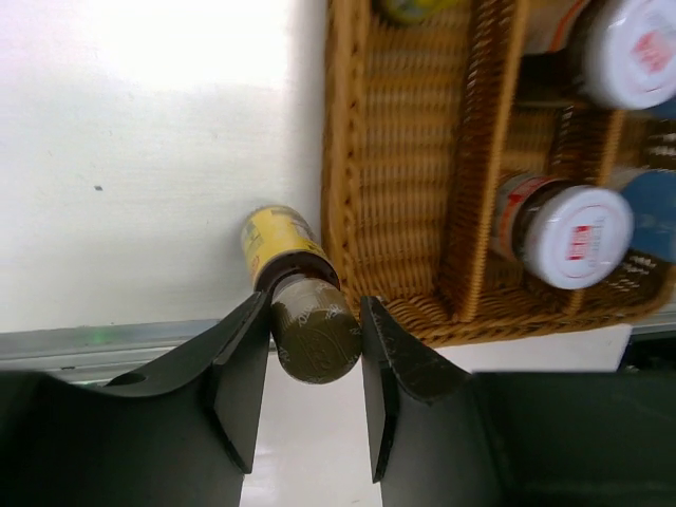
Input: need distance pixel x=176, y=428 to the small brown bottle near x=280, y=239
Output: 14 cm.
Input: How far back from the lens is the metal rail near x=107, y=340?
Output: 29 cm.
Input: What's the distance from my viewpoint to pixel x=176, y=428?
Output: 6 cm.
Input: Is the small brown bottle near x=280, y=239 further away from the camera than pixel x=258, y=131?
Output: No.
